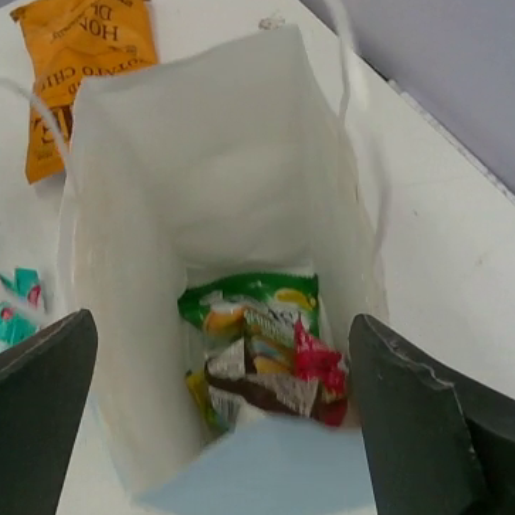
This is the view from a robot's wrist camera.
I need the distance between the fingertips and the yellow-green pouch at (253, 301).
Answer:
0.293 meters.
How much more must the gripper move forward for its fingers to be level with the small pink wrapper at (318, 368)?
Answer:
0.115 meters.
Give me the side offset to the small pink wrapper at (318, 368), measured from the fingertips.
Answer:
0.058 meters to the right.
